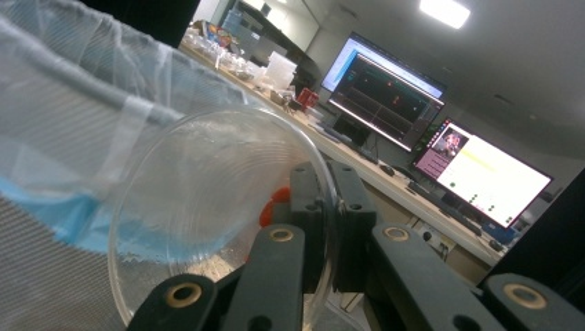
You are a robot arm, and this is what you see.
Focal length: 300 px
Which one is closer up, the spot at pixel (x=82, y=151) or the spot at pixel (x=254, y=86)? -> the spot at pixel (x=82, y=151)
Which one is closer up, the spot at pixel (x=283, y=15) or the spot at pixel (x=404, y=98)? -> the spot at pixel (x=404, y=98)
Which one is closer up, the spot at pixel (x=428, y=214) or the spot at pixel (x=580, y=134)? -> the spot at pixel (x=428, y=214)
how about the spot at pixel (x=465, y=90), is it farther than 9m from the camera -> no
